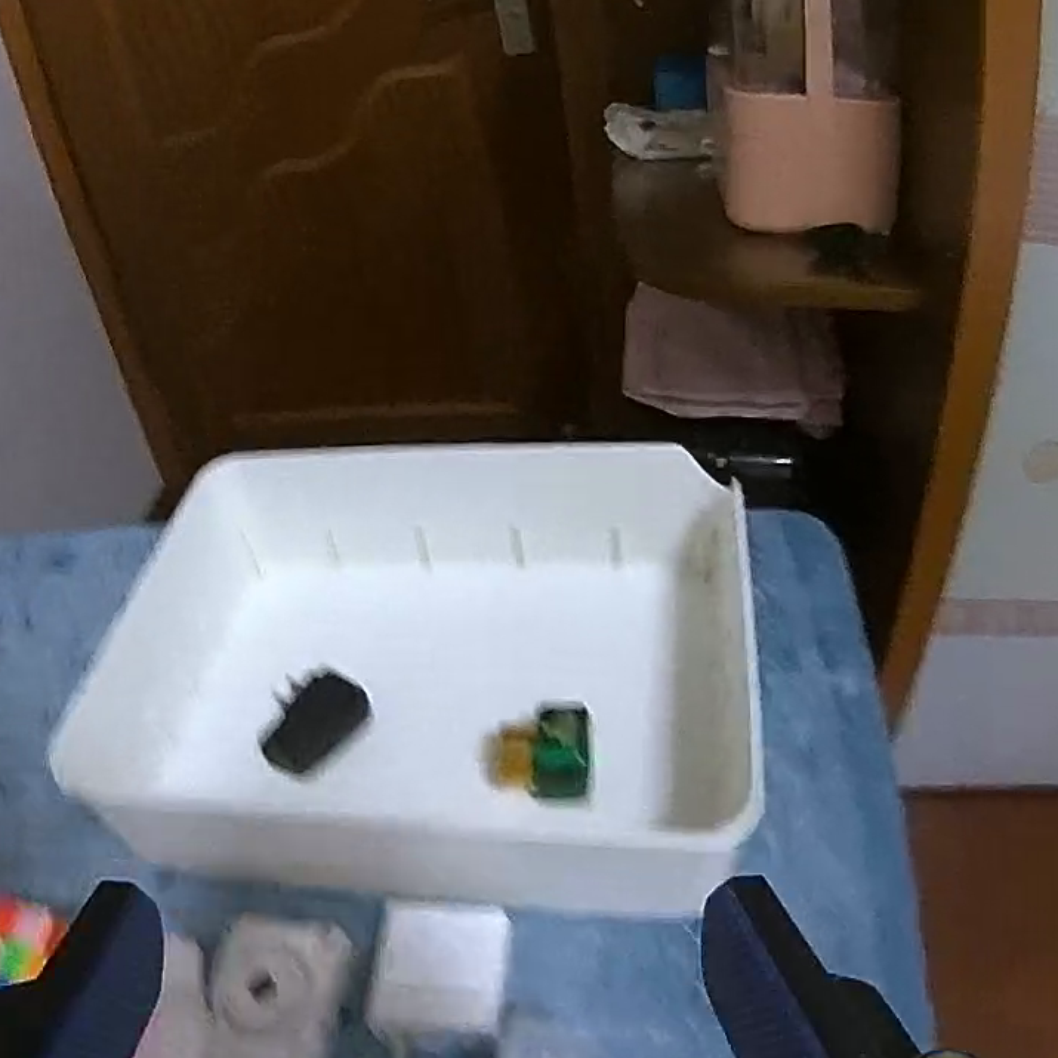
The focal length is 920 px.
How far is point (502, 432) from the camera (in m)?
1.52
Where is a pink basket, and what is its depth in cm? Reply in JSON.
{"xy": [808, 156], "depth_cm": 68.2}
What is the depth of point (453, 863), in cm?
35.8
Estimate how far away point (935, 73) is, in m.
0.54
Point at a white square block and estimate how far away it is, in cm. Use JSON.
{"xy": [441, 962], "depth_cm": 35.1}
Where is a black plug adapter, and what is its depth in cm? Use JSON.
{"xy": [315, 725], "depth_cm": 45.3}
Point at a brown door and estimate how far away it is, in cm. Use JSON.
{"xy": [305, 52], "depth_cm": 108.4}
